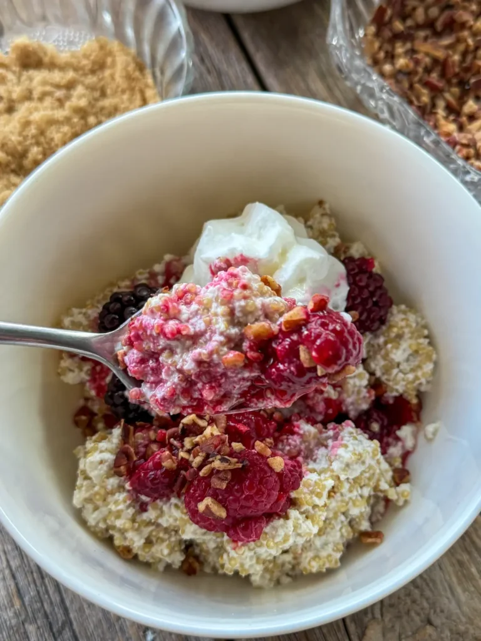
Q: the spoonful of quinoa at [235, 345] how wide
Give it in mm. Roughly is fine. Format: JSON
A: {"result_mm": 32}
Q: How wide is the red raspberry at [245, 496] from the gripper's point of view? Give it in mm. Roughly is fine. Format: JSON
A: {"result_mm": 21}
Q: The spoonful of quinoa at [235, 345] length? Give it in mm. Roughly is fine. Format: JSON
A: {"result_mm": 56}
